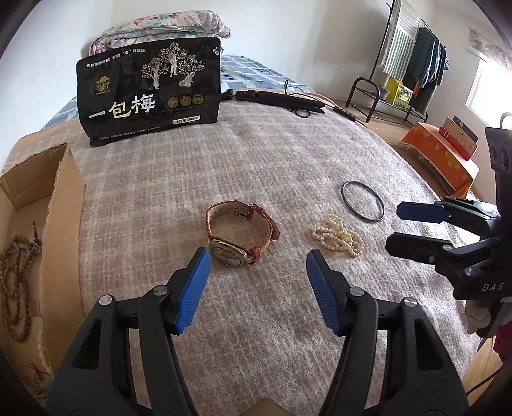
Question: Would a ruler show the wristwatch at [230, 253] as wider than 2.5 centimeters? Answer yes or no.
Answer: Yes.

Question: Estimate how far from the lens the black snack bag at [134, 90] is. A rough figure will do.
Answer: It's about 22 centimeters away.

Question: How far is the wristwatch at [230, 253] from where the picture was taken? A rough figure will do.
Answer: Estimated at 15 centimeters.

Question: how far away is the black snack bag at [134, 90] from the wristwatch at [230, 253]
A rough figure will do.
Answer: Best guess: 27 centimeters.

